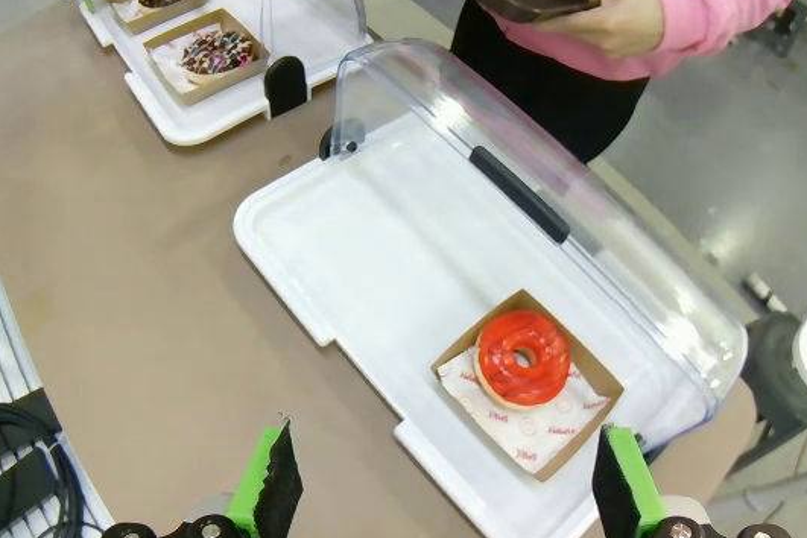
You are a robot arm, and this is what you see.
will need to grip the donut located at <520, 347>, how wide is it
Measure in centimeters. Round it. Tell me briefly. The width across the donut located at <520, 347> works out to 9 cm.
